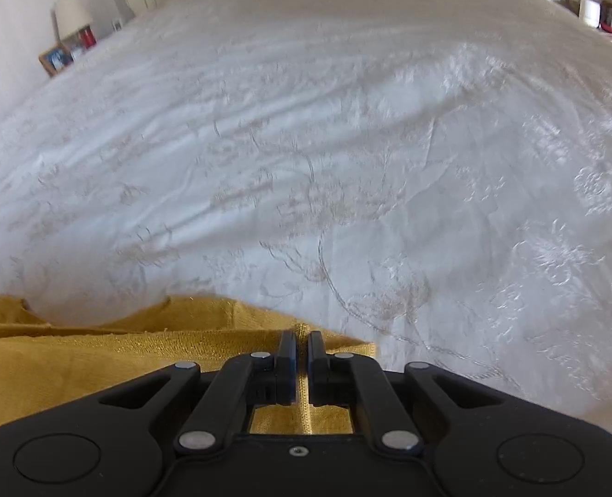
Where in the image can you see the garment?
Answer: column 65, row 363
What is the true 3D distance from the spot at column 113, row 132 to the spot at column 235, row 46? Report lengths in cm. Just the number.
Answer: 31.5
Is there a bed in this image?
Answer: Yes
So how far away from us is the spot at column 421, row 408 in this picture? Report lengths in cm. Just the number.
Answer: 7.3
